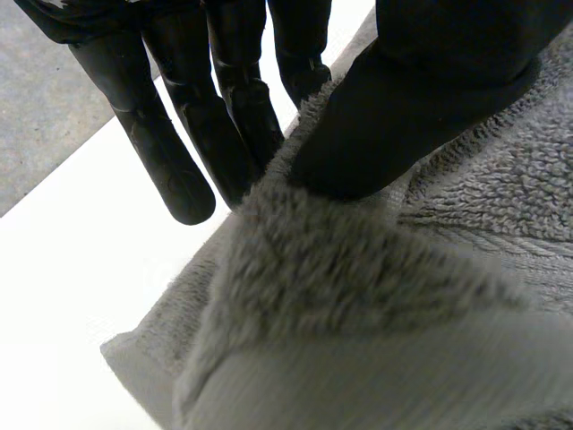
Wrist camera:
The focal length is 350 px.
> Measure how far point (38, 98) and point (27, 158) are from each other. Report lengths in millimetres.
~80 mm
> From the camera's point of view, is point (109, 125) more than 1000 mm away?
no
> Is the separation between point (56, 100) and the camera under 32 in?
yes
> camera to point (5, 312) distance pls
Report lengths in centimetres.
~29.0 cm
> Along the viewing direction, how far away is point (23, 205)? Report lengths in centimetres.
~44.1 cm
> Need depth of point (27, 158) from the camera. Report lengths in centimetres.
~46.1 cm
